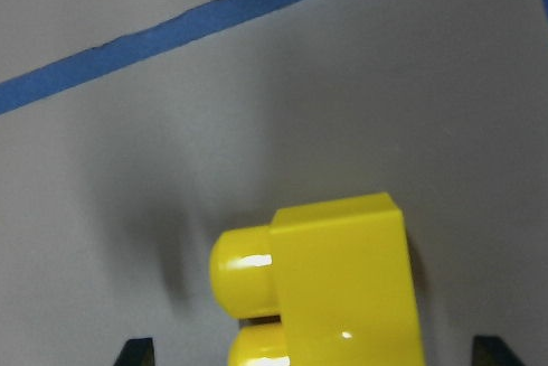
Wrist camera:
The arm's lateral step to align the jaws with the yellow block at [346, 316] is 6 mm right.
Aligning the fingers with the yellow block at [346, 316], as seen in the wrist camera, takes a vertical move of 20 mm up.
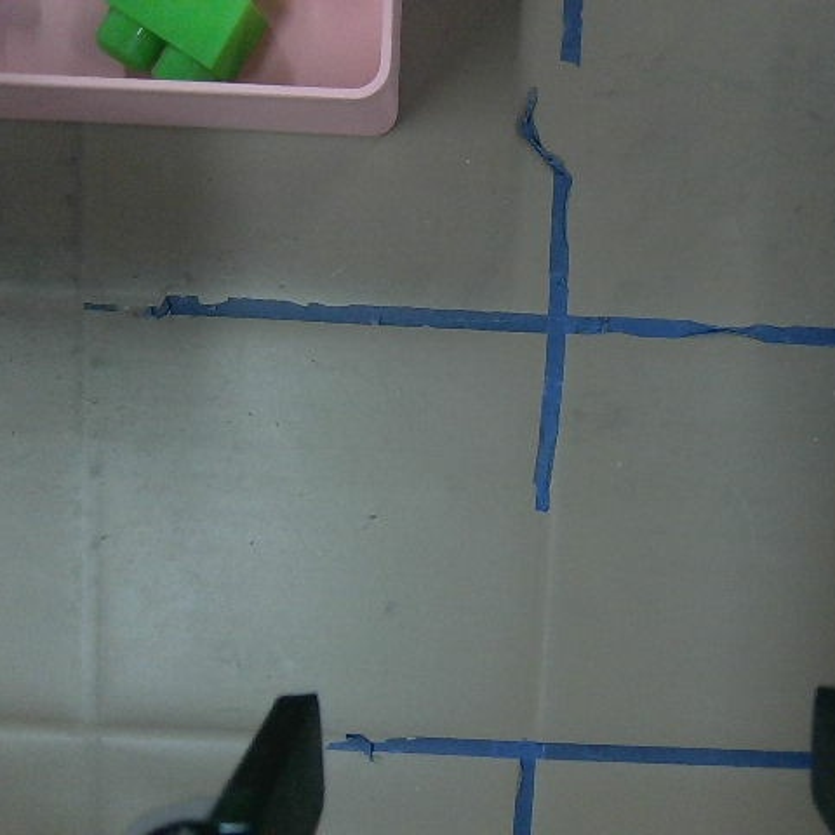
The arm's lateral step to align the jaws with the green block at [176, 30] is 167 mm left.
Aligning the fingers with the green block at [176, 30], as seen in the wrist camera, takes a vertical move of 215 mm up.
